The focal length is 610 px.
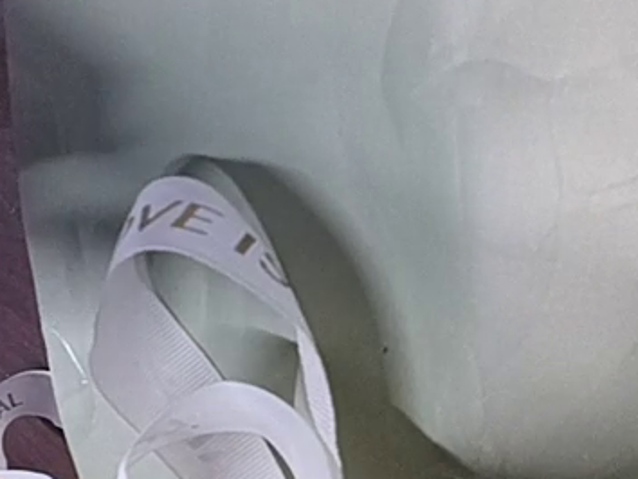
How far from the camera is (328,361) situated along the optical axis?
106 millimetres

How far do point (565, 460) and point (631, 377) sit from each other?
0.017 meters

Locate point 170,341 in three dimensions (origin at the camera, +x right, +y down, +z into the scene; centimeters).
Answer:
(-3.2, 2.2, 12.6)

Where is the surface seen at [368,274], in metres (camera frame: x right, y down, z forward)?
(0.008, 0.006, 0.100)

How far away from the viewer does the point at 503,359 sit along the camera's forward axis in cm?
8.4

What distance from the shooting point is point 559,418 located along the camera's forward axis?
0.262 ft

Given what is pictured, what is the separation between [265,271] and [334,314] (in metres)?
0.014

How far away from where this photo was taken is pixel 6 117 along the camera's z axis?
0.346 m

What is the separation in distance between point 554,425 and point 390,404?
0.095 feet

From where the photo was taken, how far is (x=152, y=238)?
11.3 centimetres

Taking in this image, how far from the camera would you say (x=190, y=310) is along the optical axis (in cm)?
12.2

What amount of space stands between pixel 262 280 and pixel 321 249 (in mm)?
12

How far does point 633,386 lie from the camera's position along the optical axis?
7.2 cm

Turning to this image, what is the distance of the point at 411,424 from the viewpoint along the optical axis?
0.097 m

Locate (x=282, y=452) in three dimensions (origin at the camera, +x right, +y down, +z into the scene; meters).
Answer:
(-0.007, 0.042, 0.115)

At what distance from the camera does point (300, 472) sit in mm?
112
